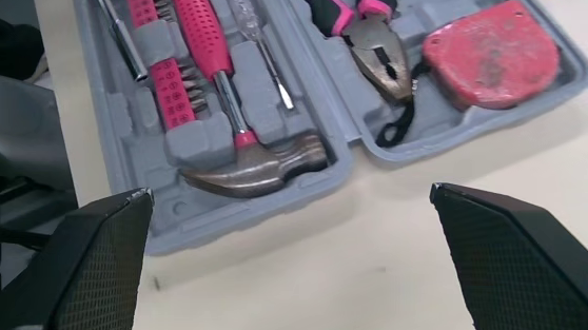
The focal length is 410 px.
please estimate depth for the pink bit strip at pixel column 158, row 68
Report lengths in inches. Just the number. 9.6
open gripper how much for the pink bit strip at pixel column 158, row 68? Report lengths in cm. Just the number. 1.7
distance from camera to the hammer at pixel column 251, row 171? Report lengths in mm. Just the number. 209
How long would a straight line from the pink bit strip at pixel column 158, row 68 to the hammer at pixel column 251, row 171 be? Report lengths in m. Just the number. 0.088
